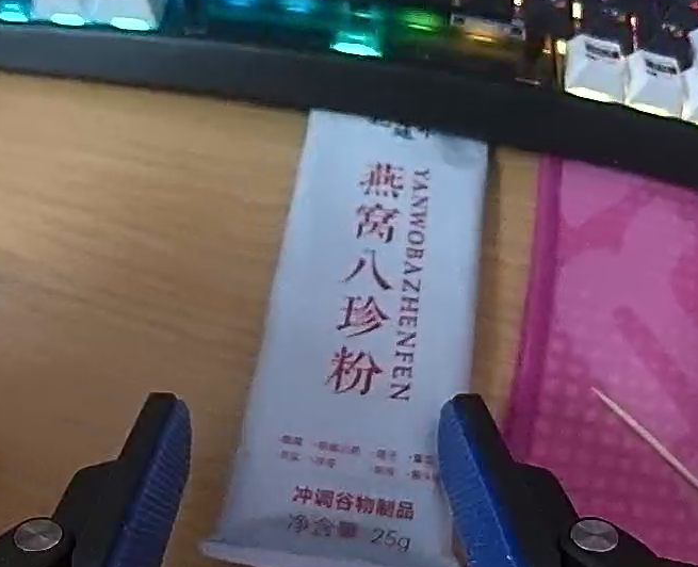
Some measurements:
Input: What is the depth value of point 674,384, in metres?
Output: Roughly 0.148 metres from the viewpoint.
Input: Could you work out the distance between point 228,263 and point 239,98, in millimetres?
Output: I get 57 millimetres.
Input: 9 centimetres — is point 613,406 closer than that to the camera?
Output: No
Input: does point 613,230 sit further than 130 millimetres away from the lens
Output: Yes
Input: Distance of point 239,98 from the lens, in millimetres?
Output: Roughly 187 millimetres.
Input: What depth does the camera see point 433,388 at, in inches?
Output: Depth: 5.4 inches.
